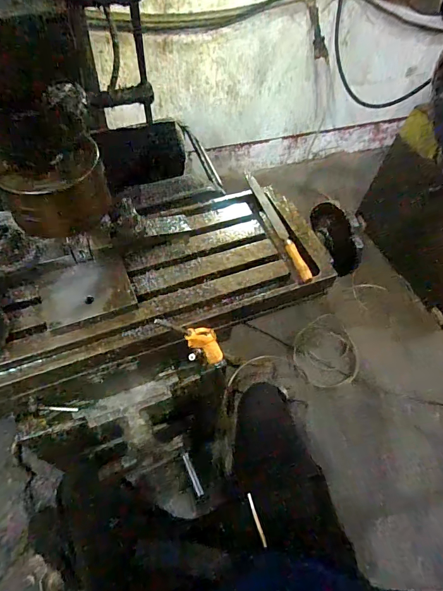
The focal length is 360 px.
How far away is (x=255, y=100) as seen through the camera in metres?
1.744

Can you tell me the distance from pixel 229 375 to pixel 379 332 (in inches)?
25.15

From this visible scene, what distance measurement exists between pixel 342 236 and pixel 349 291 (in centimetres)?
86.9

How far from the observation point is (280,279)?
24.26 inches

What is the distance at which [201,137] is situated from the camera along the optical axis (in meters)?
1.826

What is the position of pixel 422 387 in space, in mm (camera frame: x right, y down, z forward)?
(663, 303, 1186)

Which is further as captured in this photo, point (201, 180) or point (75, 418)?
point (201, 180)

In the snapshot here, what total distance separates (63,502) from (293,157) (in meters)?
2.041

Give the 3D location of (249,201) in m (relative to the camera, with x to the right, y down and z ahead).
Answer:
(0.055, -0.182, 0.698)

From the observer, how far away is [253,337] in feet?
4.981

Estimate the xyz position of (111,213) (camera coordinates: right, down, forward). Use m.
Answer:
(-0.169, -0.126, 0.543)

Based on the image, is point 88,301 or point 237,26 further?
point 237,26

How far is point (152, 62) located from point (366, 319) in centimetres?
135.4

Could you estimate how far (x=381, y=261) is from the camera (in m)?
1.384

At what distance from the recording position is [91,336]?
51.2 centimetres

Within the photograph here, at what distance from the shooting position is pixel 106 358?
20.22 inches

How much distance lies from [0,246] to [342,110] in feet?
6.635

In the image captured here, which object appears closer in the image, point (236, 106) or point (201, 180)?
point (201, 180)

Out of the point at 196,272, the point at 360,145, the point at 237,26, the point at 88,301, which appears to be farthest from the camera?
the point at 360,145

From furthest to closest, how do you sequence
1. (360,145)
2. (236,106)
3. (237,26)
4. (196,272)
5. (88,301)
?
(360,145) → (236,106) → (237,26) → (196,272) → (88,301)

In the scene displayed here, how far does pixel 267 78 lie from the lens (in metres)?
1.664

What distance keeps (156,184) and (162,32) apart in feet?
3.562

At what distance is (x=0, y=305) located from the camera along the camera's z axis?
1.658 feet
